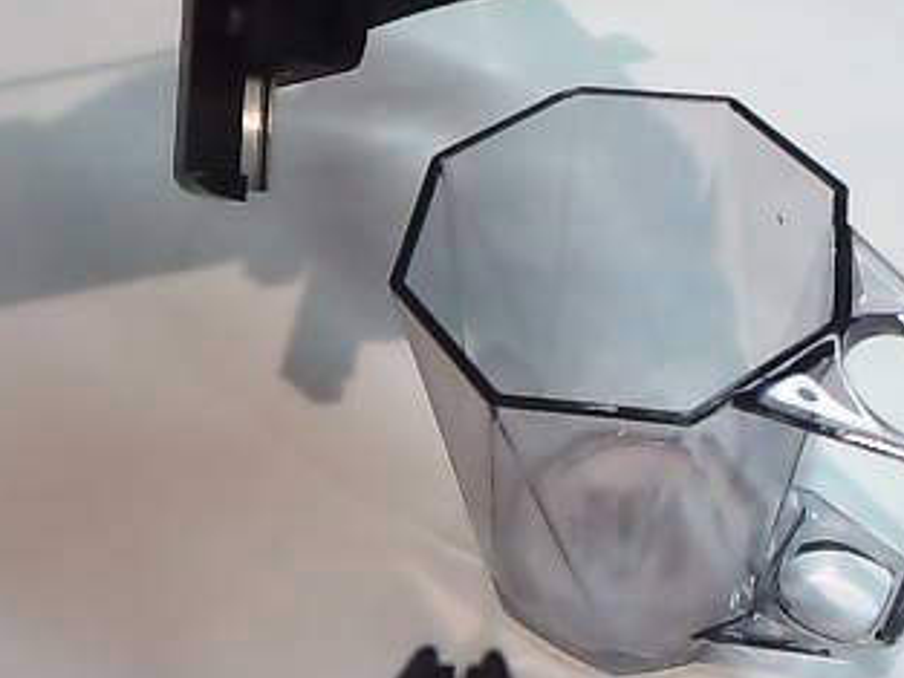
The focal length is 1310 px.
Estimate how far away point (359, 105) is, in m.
0.41
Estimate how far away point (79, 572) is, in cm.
29.6
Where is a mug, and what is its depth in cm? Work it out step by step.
Location: (631, 350)
Edges: (610, 91), (803, 656)
Size in pixels = √((803 − 610)² + (656 − 91)²) = 597 px
Real size ≈ 12.4 cm
Distance = focal length × real size / size in pixels = 1310 × 12.4 / 597 = 27.2 cm
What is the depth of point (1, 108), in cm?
41.1
